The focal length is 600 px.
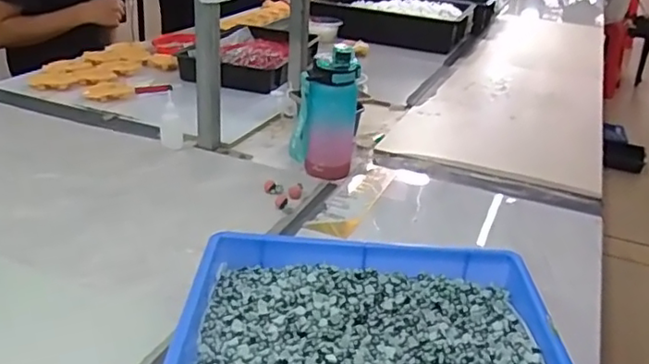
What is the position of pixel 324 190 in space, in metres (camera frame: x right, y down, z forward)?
(0.001, 0.014, 0.979)

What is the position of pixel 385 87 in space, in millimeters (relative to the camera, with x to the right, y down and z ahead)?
(166, -255, 1627)

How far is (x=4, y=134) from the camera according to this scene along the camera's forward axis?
1085 millimetres

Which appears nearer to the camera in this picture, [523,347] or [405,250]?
[523,347]

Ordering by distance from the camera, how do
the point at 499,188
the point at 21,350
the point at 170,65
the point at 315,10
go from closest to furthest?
the point at 21,350 < the point at 499,188 < the point at 170,65 < the point at 315,10

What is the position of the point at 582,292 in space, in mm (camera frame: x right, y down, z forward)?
(328, 140, 767)

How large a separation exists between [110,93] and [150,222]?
55.4 cm

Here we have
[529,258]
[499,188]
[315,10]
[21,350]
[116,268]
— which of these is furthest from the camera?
[315,10]

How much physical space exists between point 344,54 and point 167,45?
90.5 centimetres

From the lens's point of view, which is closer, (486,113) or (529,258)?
(529,258)

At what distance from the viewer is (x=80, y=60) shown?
1.476 metres

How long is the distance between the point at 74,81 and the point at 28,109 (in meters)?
0.176

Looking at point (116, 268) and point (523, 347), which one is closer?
point (523, 347)

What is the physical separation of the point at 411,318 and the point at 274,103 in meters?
0.736

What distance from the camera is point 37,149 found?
40.89 inches

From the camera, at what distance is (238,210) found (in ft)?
2.934

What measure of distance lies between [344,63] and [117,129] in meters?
0.447

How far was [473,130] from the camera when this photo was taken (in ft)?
4.452

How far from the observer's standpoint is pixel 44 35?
165.1 cm

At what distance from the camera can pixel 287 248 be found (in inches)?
28.44

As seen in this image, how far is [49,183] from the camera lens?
947 mm

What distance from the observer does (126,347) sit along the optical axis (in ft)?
2.317

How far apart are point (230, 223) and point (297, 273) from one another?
0.193m
